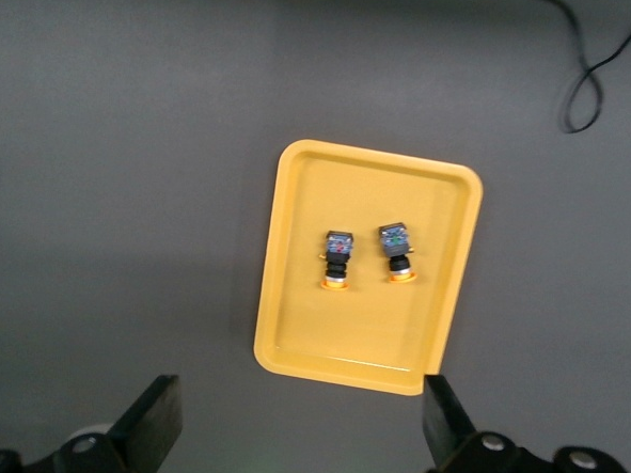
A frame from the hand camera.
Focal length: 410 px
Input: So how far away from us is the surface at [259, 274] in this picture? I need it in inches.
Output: Its depth is about 23.6 in.
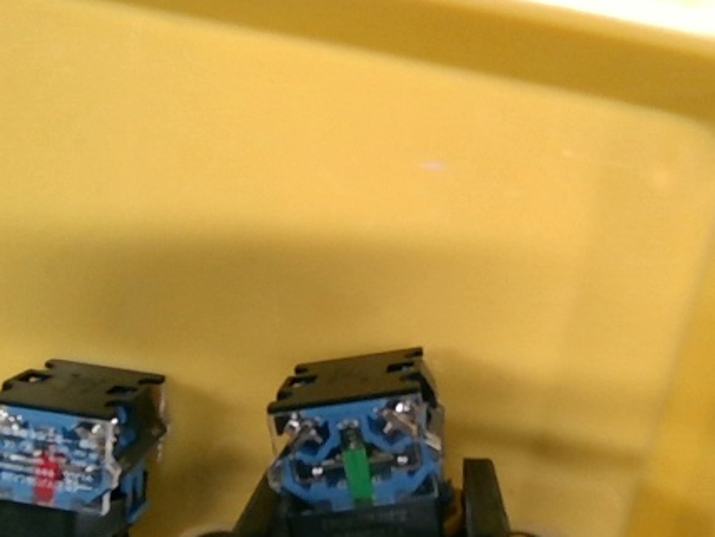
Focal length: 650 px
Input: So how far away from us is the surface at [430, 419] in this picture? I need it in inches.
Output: Its depth is about 5.5 in.
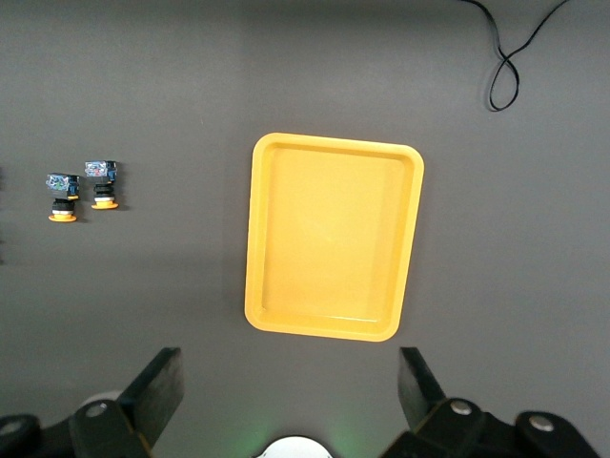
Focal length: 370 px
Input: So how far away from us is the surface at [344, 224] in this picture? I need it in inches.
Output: Its depth is about 24.3 in.
